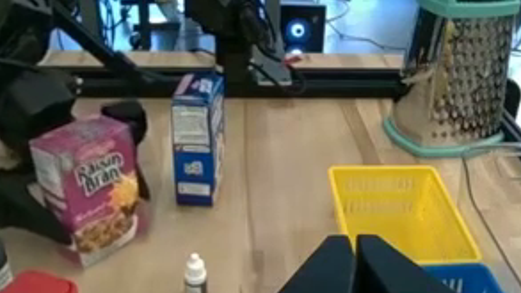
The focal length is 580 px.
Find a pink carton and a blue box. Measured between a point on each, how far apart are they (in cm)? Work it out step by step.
Pink carton: pixel (82, 153), depth ≈ 48.4 cm
Blue box: pixel (200, 93), depth ≈ 57.5 cm
Offset in the image plane ≈ 10.3 cm
Depth offset = 57.5 - 48.4 = 9.1 cm
Distance = sqrt(offset in the image plane^2 + depth offset^2) = sqrt(10.3^2 + 9.1^2) = 13.7 cm
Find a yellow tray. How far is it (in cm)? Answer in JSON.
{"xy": [393, 203], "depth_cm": 60.4}
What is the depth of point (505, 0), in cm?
66.7
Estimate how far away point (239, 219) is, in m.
0.601
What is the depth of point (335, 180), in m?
0.584
